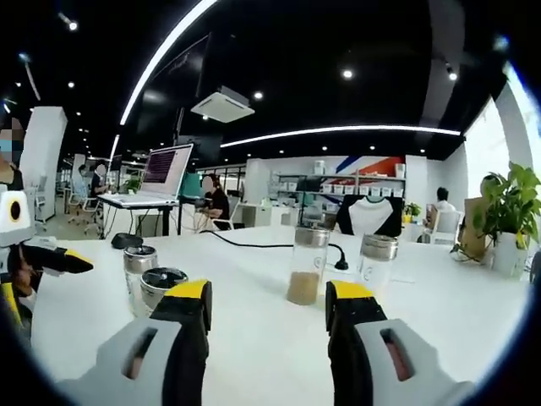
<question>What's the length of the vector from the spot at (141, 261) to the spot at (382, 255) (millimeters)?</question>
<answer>About 275 millimeters.</answer>
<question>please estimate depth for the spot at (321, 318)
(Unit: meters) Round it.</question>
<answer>About 0.20 meters.</answer>
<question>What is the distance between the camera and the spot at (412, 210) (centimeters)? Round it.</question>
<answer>About 220 centimeters.</answer>
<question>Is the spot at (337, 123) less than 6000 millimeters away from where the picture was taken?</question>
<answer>Yes.</answer>
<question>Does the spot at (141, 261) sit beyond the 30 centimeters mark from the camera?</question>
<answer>No.</answer>
